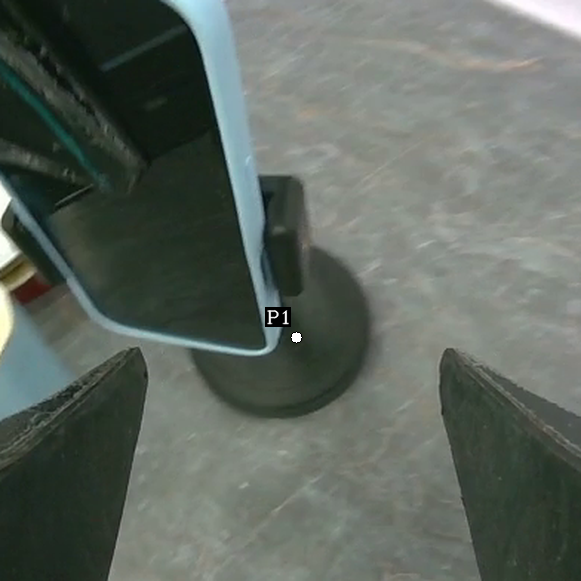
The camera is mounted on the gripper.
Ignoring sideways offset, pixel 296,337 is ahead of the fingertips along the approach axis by 121 mm.
